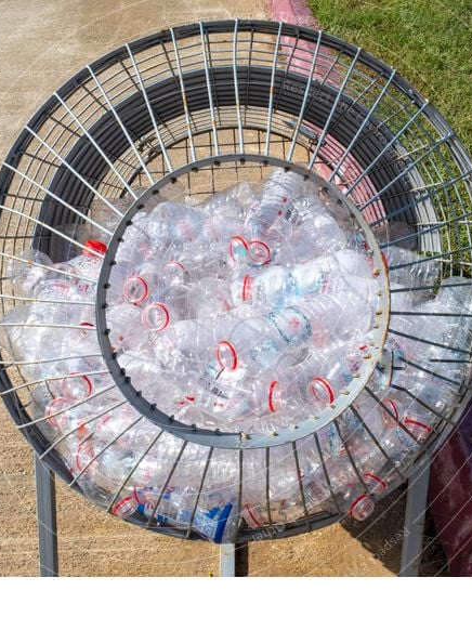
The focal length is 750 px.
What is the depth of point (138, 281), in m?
2.503
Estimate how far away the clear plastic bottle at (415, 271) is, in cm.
277.5
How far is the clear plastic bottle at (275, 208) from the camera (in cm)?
277.5
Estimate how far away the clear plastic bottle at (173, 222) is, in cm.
268.2
